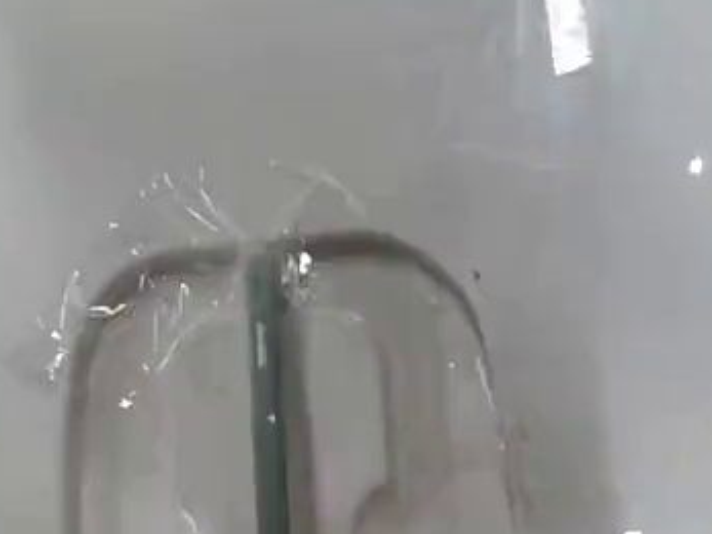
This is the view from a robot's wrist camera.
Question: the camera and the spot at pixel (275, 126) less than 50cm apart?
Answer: Yes.

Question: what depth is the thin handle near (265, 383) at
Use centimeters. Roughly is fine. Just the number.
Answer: 20

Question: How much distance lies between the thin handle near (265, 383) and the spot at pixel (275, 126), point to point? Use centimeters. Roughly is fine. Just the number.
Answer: 7

